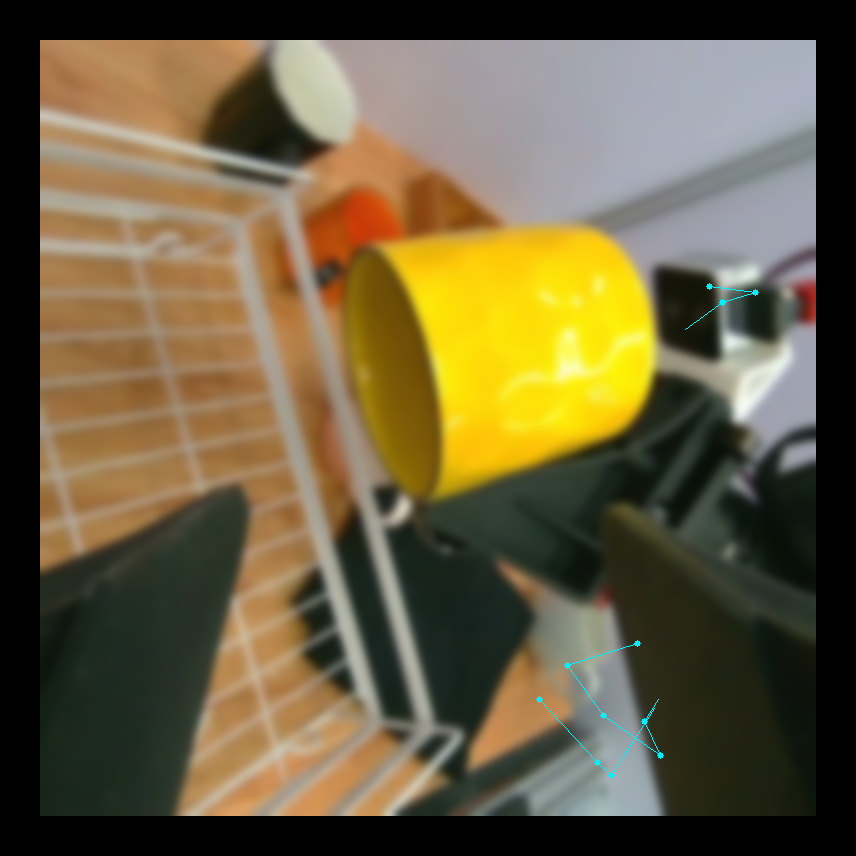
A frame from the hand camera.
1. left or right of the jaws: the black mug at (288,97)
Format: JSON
{"value": "left"}
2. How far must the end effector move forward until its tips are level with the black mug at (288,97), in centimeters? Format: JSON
{"value_cm": 39.4}
